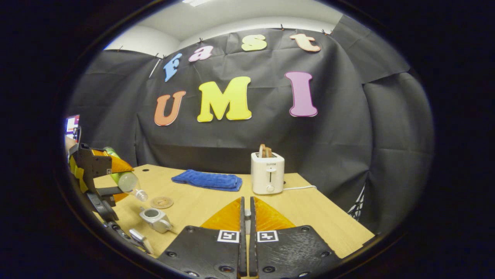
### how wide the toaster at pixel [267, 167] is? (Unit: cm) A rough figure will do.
13 centimetres

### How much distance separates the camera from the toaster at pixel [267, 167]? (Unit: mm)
438 millimetres

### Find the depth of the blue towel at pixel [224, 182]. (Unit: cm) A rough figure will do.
54 centimetres

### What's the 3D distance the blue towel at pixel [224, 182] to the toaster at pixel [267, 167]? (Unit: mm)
236 millimetres

